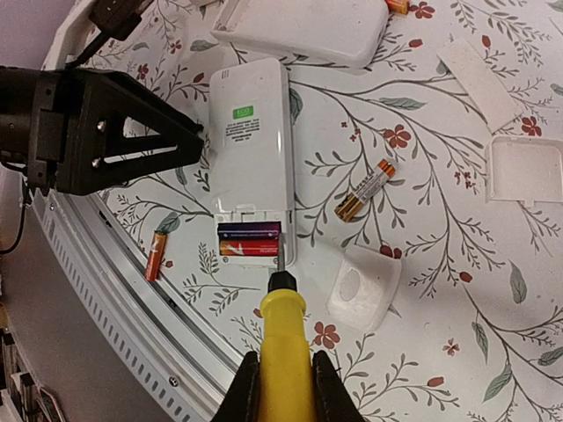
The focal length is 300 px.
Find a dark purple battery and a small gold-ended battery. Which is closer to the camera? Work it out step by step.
Dark purple battery: pixel (270, 229), depth ≈ 18.2 cm
Small gold-ended battery: pixel (383, 171), depth ≈ 16.1 cm
Comparison: 16.1 < 18.2
Closer to the camera: small gold-ended battery
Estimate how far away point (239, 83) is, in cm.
18.9
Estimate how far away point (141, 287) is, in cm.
24.6
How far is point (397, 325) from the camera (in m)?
0.164
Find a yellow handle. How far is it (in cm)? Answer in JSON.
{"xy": [286, 373], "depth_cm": 7.7}
